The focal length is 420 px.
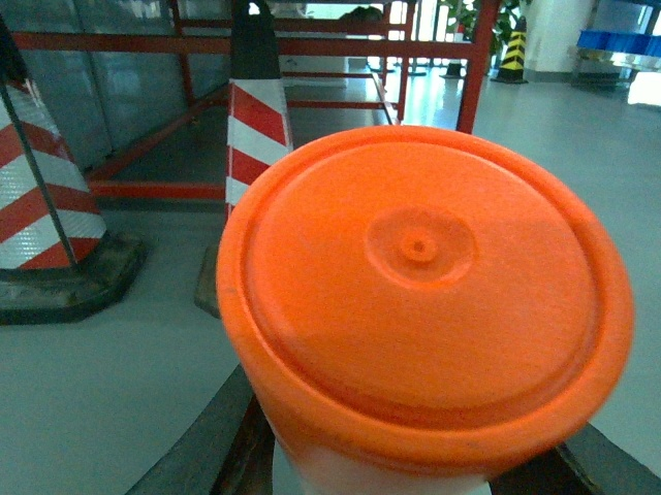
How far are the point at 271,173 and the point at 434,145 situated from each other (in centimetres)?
2.6

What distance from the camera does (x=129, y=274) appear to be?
106.5cm

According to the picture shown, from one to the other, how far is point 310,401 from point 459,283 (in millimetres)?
29

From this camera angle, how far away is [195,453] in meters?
0.064

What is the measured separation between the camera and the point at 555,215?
6.2cm

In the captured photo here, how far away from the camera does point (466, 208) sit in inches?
2.45

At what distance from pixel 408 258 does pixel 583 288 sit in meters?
0.027

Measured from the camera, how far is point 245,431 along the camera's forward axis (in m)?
0.070

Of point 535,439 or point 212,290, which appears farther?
point 212,290

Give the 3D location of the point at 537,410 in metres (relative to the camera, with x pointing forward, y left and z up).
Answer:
(0.063, -0.031, -0.024)

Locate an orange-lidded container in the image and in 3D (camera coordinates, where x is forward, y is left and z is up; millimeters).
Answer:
(423, 290), at (63, -13, -5)

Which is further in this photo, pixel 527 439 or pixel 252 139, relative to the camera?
pixel 252 139

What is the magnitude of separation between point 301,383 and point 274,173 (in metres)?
0.032

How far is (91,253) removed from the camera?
1.035m

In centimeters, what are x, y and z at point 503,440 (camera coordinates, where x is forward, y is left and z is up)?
(6.4, -2.6, -2.9)

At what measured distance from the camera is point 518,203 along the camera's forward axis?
63 millimetres

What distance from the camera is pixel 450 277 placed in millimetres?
62
